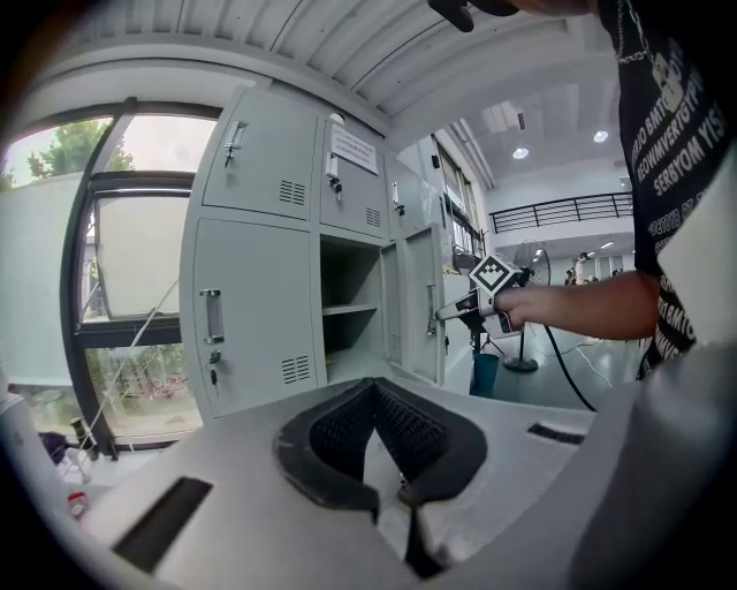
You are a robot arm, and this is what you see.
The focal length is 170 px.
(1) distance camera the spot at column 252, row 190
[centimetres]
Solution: 32.8 centimetres
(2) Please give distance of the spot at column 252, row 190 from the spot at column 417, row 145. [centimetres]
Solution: 250.6 centimetres
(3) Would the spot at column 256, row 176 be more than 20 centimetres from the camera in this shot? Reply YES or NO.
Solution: YES
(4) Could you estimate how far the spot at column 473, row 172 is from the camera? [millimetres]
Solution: 4614 millimetres
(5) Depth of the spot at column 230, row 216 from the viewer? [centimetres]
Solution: 30.0 centimetres
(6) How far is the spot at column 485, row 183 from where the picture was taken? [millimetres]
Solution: 5297 millimetres
